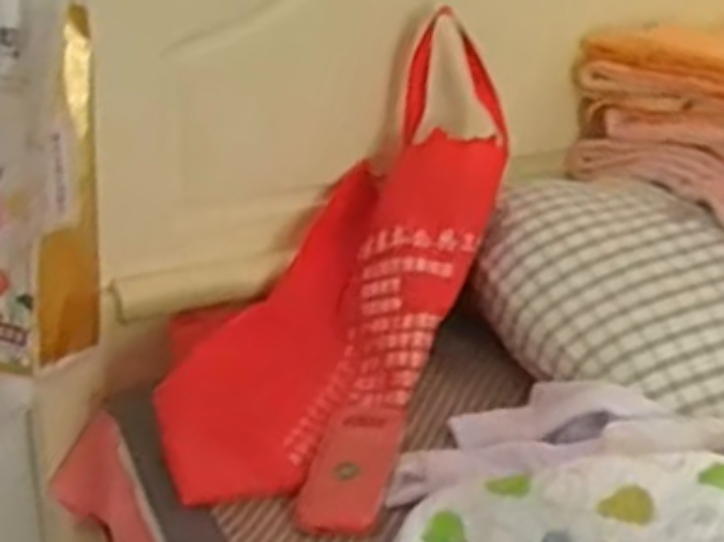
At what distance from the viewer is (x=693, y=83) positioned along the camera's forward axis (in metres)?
0.958

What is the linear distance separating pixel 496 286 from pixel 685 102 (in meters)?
0.231

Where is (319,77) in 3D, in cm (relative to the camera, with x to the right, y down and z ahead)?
(-3.7, -16.7, 99.9)

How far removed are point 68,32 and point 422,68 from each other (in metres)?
0.295

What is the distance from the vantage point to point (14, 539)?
1.033m

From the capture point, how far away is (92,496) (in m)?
0.919

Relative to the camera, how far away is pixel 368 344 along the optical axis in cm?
92.7

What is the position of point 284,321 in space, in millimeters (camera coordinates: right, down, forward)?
(-62, 41, 922)

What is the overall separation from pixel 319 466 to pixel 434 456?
83 millimetres

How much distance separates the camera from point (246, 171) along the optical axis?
98.2 cm

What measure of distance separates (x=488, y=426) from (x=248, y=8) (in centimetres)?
38.5

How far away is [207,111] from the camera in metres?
0.935

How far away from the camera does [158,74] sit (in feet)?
2.927

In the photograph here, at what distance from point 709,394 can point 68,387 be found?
48.7cm

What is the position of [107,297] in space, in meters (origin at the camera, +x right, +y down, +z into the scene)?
(-0.206, 0.021, 0.933)

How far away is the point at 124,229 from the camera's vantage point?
0.917m

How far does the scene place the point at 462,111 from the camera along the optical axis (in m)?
1.050

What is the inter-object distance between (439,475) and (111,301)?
31.3 cm
